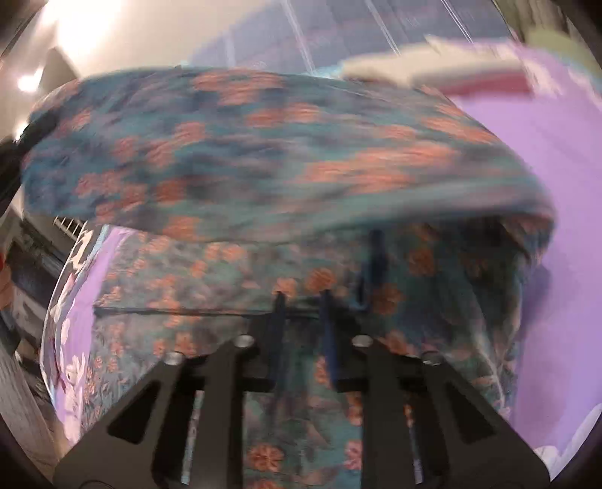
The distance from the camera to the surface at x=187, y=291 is 0.19 metres.
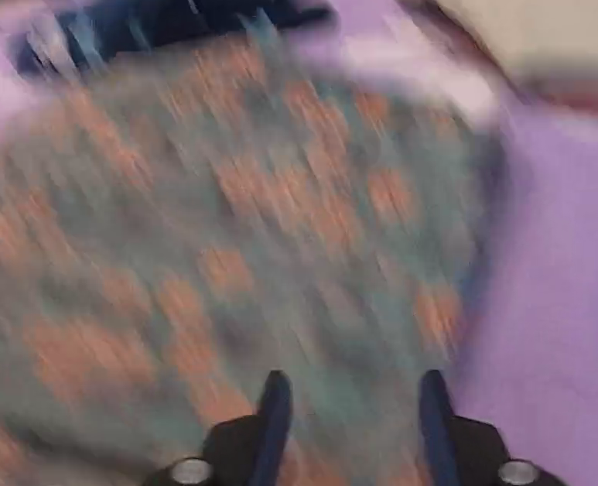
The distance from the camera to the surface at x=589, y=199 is 0.18 metres.
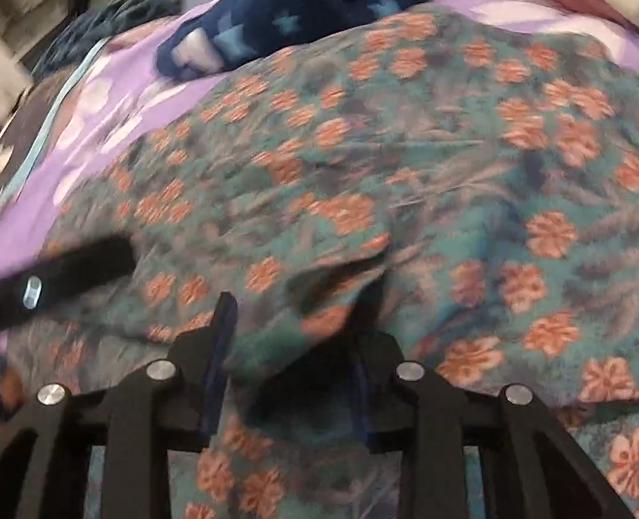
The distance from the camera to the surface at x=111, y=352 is 0.19 metres.
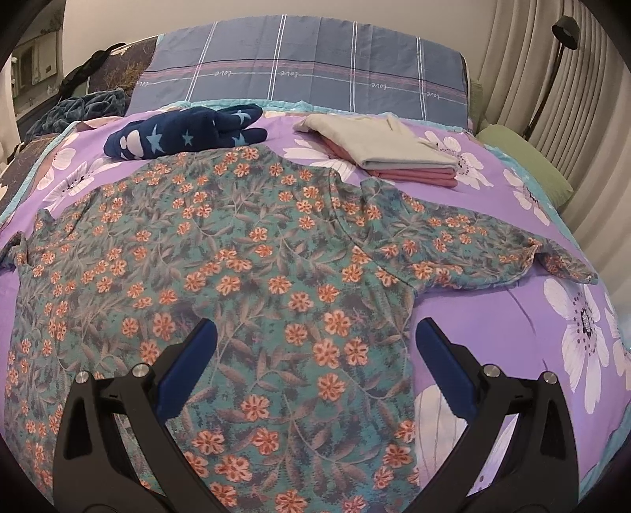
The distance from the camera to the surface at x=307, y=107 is 0.74 metres.
